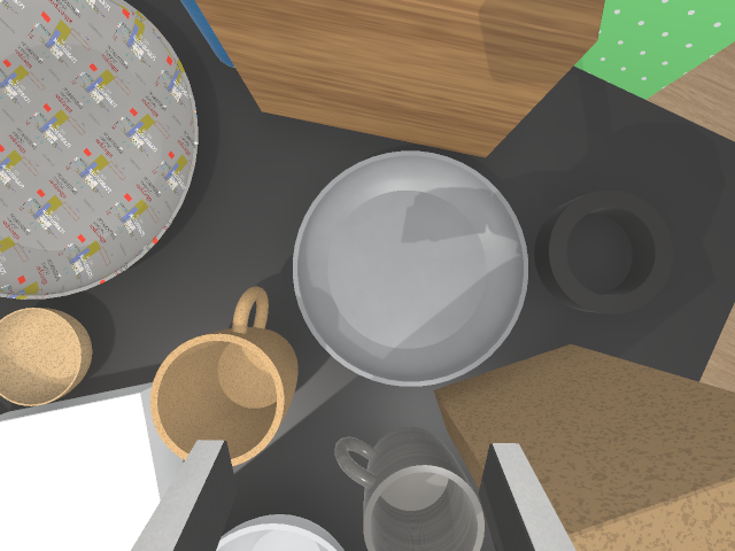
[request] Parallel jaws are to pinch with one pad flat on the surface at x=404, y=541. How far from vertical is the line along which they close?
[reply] around 88°
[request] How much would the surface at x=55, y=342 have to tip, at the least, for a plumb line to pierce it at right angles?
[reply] around 0°
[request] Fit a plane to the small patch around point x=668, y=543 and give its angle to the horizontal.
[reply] around 0°
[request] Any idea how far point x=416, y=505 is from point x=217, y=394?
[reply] around 0.202 m
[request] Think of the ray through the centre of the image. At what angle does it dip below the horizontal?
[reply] around 89°
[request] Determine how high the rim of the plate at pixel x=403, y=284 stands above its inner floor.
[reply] around 0.025 m
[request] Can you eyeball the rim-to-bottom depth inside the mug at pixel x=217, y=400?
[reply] around 0.075 m
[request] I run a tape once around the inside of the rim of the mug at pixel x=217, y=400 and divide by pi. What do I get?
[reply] around 0.079 m
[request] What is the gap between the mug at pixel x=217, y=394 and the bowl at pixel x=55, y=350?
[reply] around 0.095 m
